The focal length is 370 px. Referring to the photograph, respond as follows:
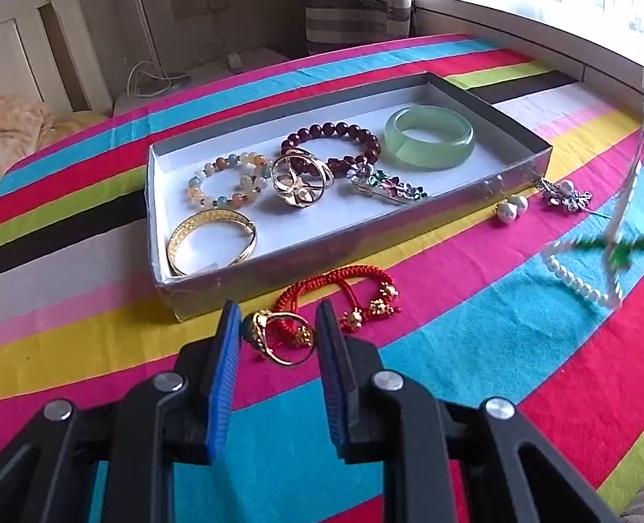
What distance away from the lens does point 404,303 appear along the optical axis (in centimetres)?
20.2

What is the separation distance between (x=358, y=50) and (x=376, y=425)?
56.3cm

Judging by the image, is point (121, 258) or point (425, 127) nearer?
point (121, 258)

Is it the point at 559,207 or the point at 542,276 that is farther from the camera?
the point at 559,207

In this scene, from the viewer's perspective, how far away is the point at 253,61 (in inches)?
36.88

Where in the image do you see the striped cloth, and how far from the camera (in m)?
(430, 366), 0.175 m

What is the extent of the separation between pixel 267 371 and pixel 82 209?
0.24 meters

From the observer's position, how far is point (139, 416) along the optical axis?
6.6 centimetres

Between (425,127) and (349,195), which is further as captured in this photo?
(425,127)

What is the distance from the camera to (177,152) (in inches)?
11.65

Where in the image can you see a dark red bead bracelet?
(335, 148)

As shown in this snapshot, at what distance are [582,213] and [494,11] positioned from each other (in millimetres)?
478

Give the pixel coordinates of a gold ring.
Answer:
[280,337]

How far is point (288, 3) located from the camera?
0.97 meters

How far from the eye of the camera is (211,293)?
19.3cm

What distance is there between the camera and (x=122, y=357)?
0.19 meters

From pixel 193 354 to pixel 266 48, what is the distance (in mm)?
1178

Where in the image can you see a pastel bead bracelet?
(230, 186)

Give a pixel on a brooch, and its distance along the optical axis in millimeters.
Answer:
(563,195), 239 millimeters

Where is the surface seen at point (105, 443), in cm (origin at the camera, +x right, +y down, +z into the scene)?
(-4.6, 4.2, 6.5)

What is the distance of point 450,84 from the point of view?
1.054ft

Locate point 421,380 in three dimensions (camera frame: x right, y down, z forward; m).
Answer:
(0.049, 0.058, 0.170)

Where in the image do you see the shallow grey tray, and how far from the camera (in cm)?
[341,241], 20.3 cm
